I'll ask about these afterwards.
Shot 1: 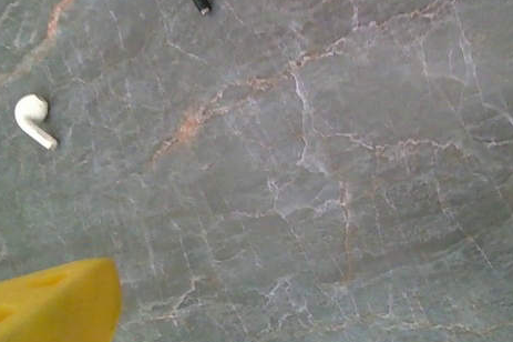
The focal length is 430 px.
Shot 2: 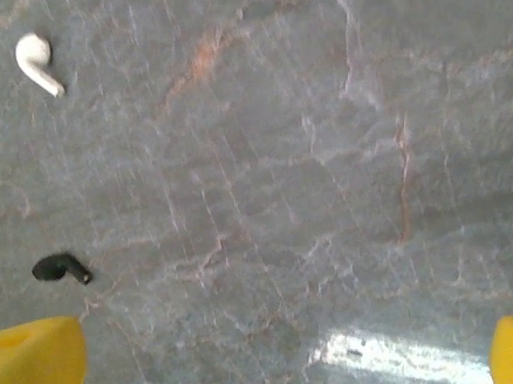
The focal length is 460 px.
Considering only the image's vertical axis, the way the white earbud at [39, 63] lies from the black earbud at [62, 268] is up.
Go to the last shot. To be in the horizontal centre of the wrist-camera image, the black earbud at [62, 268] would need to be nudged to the right.
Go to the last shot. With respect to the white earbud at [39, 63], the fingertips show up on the right side of the frame.
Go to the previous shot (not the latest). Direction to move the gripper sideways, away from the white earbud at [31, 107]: right.
